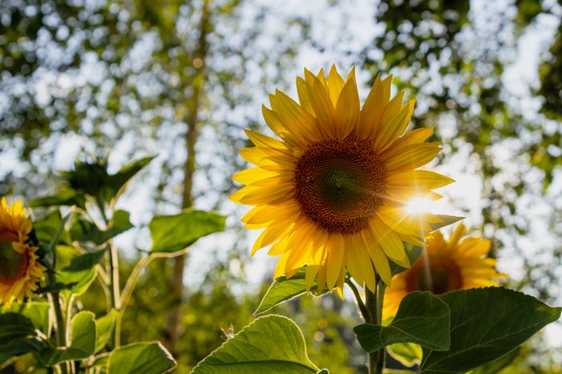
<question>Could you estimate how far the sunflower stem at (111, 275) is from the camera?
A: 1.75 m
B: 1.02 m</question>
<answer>B</answer>
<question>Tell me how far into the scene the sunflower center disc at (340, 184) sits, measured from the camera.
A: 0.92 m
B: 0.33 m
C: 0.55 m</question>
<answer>A</answer>
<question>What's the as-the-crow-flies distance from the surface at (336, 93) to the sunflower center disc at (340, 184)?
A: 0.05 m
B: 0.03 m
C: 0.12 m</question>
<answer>C</answer>
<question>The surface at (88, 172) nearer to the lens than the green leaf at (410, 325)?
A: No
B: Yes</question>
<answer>A</answer>
